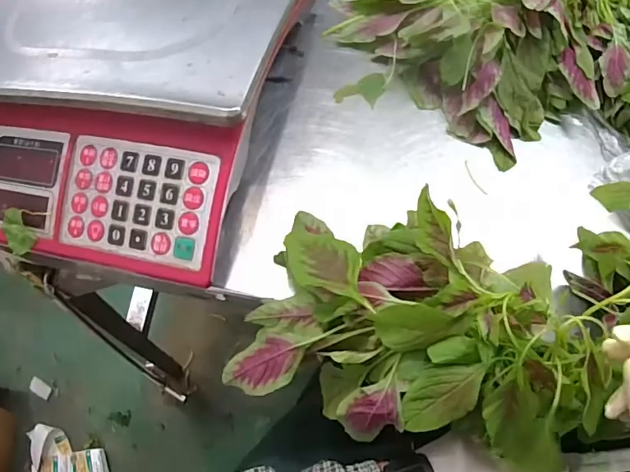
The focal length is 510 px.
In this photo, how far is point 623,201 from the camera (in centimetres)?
31.4

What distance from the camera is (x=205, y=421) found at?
1.129 metres

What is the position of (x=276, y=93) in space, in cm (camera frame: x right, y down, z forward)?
(-4.1, -13.4, 46.4)

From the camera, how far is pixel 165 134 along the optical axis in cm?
33.3

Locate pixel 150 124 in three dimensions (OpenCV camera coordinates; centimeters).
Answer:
(-11.6, -7.7, 33.0)

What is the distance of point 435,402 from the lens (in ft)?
0.939

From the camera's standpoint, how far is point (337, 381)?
349 mm

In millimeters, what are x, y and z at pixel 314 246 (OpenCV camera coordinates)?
(0, 7, 333)

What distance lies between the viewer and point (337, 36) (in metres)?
0.491

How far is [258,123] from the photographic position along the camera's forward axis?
44.9 cm

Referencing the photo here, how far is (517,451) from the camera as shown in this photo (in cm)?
28.0

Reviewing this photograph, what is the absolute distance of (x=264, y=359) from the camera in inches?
13.71
